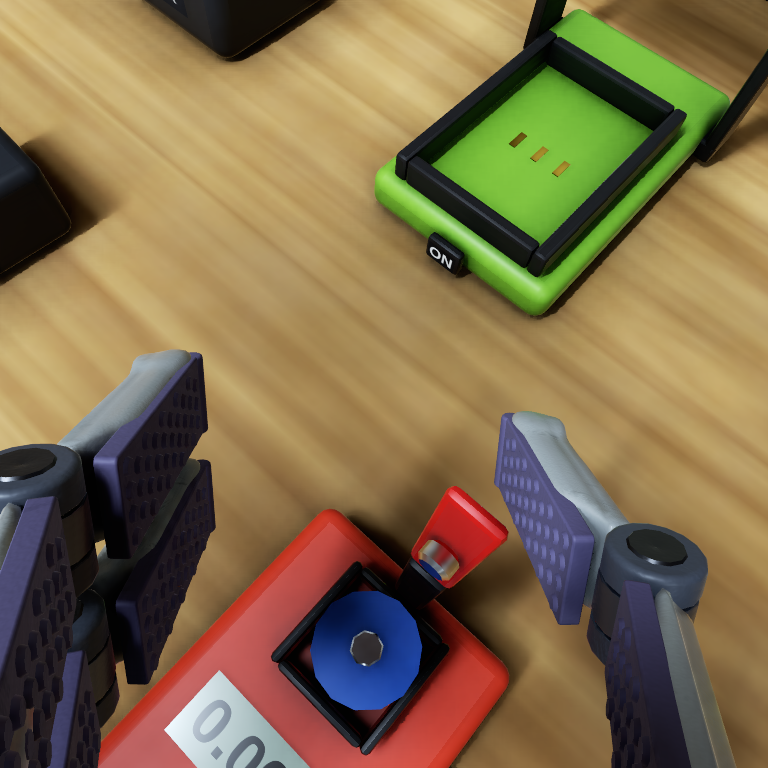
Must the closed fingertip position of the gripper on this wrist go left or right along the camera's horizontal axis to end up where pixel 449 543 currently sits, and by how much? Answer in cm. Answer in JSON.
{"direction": "right", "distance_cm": 2.2}

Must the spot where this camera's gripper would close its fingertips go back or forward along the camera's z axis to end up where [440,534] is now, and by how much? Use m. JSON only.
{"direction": "forward", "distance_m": 0.023}

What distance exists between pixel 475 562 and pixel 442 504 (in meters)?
0.02

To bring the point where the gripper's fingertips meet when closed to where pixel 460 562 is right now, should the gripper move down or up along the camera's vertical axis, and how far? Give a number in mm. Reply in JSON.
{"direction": "down", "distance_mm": 25}

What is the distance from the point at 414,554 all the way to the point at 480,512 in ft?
0.20

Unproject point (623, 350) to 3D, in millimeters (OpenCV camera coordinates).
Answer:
(126, -18, 334)

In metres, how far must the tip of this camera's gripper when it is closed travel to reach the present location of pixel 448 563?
0.04

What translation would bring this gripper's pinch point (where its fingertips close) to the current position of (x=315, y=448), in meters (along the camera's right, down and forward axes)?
(-0.027, 0.011, 0.173)

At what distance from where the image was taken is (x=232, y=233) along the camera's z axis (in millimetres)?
352

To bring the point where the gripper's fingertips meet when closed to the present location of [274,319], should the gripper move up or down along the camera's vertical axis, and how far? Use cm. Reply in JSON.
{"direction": "up", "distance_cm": 5.4}

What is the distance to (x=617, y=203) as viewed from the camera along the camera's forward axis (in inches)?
13.50

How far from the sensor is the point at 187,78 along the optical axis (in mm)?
399

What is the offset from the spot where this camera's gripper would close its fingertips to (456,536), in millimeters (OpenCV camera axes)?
(23, 15, 16)

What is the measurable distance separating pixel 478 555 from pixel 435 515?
13 millimetres

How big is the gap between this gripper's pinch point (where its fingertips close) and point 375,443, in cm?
17.5

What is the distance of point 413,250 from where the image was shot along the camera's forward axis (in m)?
0.35

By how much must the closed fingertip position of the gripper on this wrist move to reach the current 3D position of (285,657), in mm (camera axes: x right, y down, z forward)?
(-30, 80, 101)

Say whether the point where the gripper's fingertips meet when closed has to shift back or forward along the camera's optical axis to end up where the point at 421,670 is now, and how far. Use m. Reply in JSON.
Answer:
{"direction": "forward", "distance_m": 0.094}

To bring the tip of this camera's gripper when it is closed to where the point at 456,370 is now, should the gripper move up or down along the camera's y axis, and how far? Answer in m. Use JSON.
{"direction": "up", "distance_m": 0.027}

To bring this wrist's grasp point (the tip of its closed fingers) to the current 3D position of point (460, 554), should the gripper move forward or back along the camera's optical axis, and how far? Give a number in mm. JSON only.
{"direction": "forward", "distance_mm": 23}
